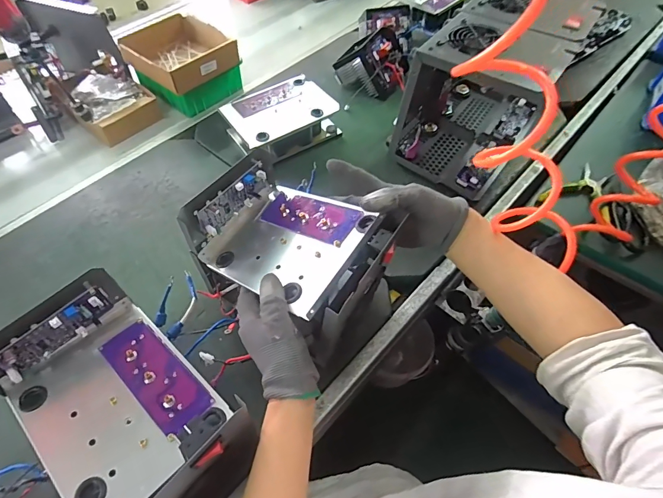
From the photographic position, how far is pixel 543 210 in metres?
0.41

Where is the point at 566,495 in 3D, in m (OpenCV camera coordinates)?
(0.164, 0.176, 0.284)

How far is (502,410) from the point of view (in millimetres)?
1201

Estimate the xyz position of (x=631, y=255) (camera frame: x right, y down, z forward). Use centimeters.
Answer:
(46.3, 1.2, 64.3)

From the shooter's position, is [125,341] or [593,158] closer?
[125,341]

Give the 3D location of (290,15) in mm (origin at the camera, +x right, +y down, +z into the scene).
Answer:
(-137, -718, 1188)

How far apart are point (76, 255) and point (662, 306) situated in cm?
98.8

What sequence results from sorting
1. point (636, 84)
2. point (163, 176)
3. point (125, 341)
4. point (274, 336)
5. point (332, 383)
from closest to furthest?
point (274, 336), point (125, 341), point (332, 383), point (163, 176), point (636, 84)

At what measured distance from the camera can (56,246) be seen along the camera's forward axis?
0.63 m

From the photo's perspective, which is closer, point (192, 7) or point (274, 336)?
point (274, 336)

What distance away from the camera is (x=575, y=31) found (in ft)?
2.00

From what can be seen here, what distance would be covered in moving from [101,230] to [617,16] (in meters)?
1.26

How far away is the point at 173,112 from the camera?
0.83m

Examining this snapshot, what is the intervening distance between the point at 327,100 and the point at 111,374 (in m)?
0.60

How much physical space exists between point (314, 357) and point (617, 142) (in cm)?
70.7

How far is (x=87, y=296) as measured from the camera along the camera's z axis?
0.37 meters

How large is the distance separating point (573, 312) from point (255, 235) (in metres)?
0.38

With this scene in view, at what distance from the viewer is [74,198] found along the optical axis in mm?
694

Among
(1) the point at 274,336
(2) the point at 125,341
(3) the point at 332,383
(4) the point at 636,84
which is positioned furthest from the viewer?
(4) the point at 636,84

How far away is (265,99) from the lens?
76.8cm

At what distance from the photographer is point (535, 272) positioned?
427 millimetres

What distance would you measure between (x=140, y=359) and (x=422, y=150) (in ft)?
2.00

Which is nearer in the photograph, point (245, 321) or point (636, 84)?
point (245, 321)
